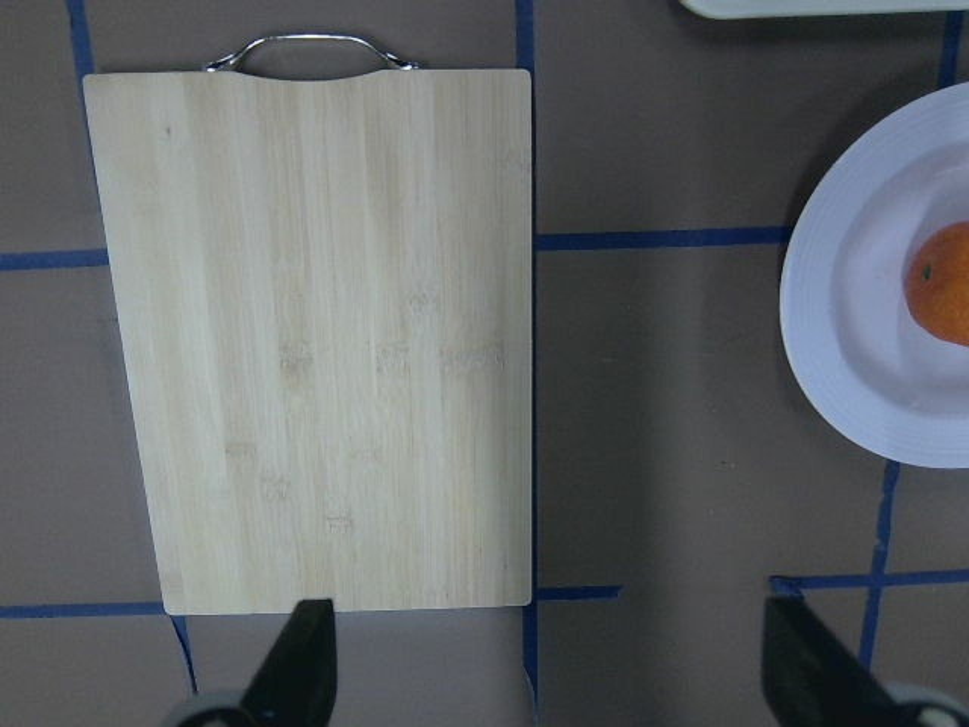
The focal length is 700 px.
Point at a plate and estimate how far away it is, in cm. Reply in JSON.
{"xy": [889, 385], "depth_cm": 42.7}
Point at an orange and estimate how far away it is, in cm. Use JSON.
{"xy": [936, 279], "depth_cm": 40.4}
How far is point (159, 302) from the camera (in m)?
0.41
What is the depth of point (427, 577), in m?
0.46
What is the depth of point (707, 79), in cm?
39.5
